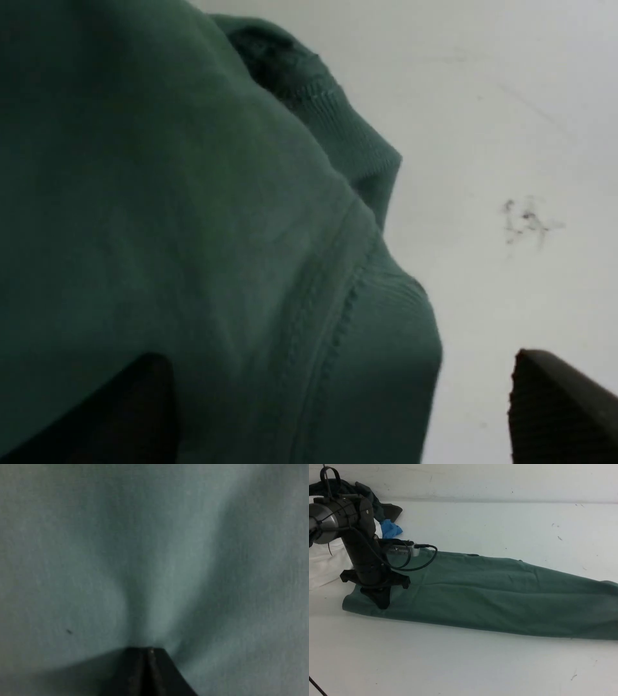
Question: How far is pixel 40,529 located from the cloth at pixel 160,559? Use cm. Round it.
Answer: Around 4 centimetres.

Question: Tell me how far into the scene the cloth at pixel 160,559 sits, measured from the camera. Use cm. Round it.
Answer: Around 11 centimetres.

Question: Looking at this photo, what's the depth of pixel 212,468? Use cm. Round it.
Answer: Around 10 centimetres.

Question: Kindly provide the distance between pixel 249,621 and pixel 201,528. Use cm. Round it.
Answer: Around 3 centimetres.

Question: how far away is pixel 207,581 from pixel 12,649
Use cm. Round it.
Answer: Around 7 centimetres.

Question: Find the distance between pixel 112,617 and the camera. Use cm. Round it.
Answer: Around 11 centimetres.

